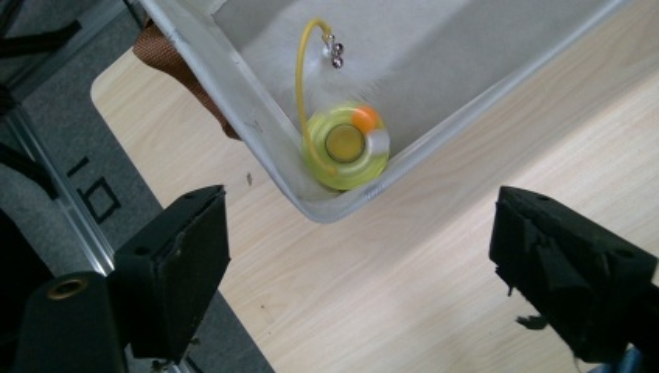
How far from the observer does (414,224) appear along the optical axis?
1.225 ft

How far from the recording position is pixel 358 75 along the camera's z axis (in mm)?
371

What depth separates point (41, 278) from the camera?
980 mm

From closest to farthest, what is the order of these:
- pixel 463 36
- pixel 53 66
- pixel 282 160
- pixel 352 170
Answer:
pixel 282 160 < pixel 352 170 < pixel 463 36 < pixel 53 66

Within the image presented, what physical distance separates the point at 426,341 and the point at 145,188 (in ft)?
3.321

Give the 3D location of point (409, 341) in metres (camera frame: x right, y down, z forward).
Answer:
(0.090, 0.174, 0.379)

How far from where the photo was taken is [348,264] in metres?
0.385

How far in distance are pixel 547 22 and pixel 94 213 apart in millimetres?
1294

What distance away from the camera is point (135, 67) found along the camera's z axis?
0.412 meters

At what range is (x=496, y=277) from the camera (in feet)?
1.195

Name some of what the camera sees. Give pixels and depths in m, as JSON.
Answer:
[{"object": "brown strap handle", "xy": [167, 64], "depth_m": 0.219}, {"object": "round yellow-green disc toy", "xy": [347, 148], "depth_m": 0.330}]

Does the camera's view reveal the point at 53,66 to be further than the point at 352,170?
Yes

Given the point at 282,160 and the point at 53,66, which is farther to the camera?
the point at 53,66

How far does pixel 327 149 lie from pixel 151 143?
0.231 m

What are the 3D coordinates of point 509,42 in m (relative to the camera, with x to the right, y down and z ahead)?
(0.187, -0.150, 0.348)

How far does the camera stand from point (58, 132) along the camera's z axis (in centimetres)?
112.2

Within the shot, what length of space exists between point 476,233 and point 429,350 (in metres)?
0.141

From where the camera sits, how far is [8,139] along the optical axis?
114.9 centimetres
